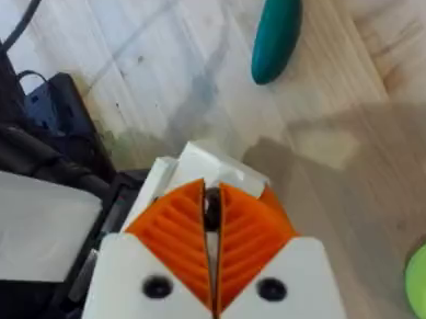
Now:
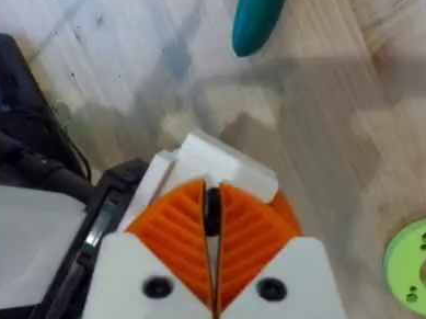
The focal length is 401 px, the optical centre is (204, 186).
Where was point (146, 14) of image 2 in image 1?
[178, 52]
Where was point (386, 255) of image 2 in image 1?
[406, 273]
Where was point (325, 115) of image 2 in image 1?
[340, 136]
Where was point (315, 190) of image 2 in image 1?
[334, 207]
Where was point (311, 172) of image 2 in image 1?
[329, 190]
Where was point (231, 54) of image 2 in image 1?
[252, 83]
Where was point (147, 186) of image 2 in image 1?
[149, 188]
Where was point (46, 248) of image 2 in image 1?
[70, 234]
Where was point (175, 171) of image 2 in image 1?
[176, 174]
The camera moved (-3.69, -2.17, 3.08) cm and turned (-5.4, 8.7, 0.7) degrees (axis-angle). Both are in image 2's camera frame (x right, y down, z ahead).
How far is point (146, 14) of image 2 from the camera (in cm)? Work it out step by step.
In image 1: (178, 52)
Lens distortion: small
With the camera's turn undone = (178, 52) rotated by (5.4, -8.7, -0.7) degrees = (112, 6)
Disparity in x = 112 - 146 = -34 px
Pixels from centre = 112 - 204 = -92 px
Depth = (focal length * move right - pixels from centre * move ahead) / disparity = (401 * (-3.69) - (-92) * 3.08) / (-34) = (-1479.69 - (-283.36)) / (-34) = -1196.33 / (-34) = 35.2 cm
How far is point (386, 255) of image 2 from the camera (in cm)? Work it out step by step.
In image 1: (406, 273)
Lens distortion: small
With the camera's turn undone = (406, 273) rotated by (5.4, -8.7, -0.7) degrees = (333, 228)
Disparity in x = 333 - 386 = -53 px
Pixels from centre = 333 - 204 = 129 px
Depth = (focal length * move right - pixels from centre * move ahead) / disparity = (401 * (-3.69) - 129 * 3.08) / (-53) = (-1479.69 - 397.32) / (-53) = -1877.01 / (-53) = 35.4 cm
